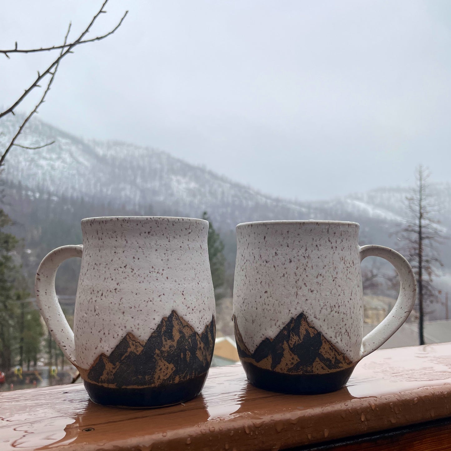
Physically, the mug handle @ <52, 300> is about 3.1 inches in length.
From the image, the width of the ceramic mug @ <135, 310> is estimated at 4.6 inches.
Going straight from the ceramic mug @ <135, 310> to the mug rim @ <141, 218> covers 2.2 inches.
